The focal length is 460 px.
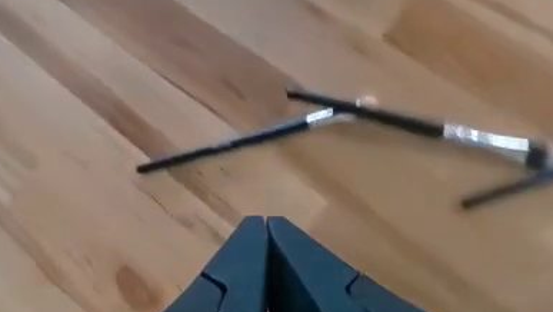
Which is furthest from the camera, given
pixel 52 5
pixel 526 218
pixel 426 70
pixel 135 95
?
pixel 52 5

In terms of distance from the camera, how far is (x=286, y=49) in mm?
270

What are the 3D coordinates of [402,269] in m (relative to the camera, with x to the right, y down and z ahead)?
(0.061, 0.056, 0.238)

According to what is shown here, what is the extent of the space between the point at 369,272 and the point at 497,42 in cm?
13.4

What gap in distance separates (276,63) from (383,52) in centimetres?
5.9

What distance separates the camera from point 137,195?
0.271m

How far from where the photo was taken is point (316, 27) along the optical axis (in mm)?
269

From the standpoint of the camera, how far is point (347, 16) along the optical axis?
266mm

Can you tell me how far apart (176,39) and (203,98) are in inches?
1.71

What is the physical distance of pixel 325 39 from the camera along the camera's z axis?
0.266 meters

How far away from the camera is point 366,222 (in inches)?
9.65

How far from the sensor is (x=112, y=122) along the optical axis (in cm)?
28.3

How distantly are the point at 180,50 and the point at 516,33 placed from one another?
0.183 metres

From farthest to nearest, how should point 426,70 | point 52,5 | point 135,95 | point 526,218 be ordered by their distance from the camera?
point 52,5
point 135,95
point 426,70
point 526,218

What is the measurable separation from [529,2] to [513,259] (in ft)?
0.424

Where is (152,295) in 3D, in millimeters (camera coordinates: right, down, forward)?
(-71, 79, 259)

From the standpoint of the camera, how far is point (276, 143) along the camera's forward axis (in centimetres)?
26.1

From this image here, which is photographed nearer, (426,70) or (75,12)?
(426,70)

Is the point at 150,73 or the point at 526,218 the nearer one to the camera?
the point at 526,218

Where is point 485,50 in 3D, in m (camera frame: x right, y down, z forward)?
(0.106, -0.054, 0.249)

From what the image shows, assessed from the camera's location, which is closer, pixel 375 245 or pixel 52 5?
pixel 375 245

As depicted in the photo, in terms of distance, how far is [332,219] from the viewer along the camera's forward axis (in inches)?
9.78

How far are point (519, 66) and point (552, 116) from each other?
29 mm
